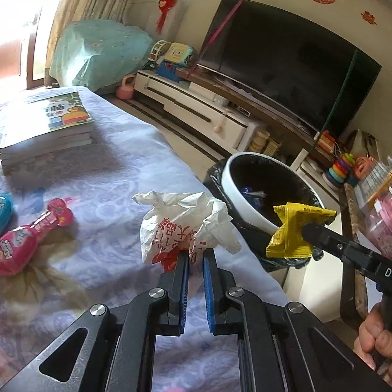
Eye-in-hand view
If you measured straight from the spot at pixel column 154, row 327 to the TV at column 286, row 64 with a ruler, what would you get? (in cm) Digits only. 139.9
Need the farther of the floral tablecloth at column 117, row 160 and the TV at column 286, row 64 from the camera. TV
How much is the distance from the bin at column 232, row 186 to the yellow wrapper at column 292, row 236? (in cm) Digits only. 11.4
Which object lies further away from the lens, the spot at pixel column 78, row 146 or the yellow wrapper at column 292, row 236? spot at pixel column 78, row 146
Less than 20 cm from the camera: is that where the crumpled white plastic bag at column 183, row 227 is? yes
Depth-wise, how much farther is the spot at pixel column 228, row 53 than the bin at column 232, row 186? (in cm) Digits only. 88.8
